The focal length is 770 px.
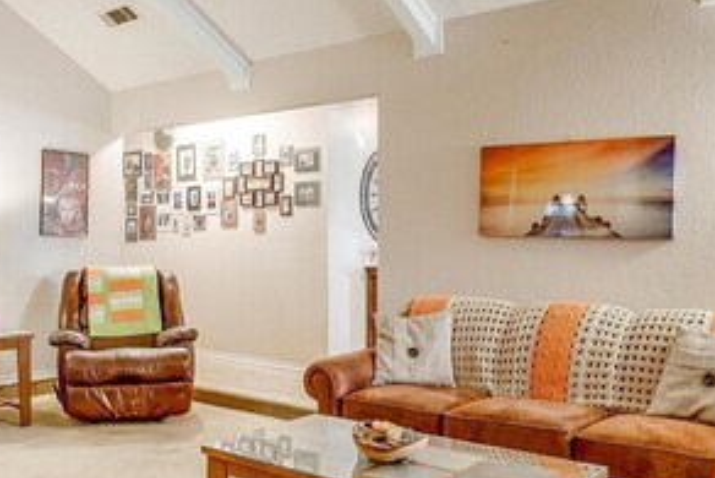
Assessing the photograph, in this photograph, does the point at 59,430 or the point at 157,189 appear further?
the point at 157,189

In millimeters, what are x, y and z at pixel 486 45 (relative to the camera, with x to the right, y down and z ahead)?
(726, -1135, 4724)

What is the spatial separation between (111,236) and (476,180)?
3536mm

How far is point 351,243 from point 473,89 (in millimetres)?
1984

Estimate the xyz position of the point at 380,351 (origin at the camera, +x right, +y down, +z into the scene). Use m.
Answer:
(0.11, 0.62, 4.34)

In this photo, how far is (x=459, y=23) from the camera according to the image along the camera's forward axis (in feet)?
15.8

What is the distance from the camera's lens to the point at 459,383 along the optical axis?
4.29 meters

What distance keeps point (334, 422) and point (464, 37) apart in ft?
8.39

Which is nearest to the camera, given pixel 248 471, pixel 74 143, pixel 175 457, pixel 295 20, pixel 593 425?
pixel 248 471

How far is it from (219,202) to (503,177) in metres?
2.81

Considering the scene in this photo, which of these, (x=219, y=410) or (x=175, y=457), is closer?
(x=175, y=457)

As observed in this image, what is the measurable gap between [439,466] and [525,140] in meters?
2.38

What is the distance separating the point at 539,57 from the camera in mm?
4540

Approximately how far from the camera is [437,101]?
4.91m

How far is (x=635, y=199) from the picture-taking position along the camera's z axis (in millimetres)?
4240

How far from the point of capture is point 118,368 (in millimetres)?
4956

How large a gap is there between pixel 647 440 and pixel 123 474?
247cm

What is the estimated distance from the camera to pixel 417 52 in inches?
194

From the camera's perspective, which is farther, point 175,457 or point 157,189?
point 157,189

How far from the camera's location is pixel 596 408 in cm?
383

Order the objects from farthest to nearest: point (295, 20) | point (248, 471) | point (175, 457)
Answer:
point (295, 20) > point (175, 457) > point (248, 471)

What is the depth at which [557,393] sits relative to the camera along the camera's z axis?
403 centimetres

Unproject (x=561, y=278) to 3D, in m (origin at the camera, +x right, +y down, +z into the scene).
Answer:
(1.09, 0.22, 4.48)
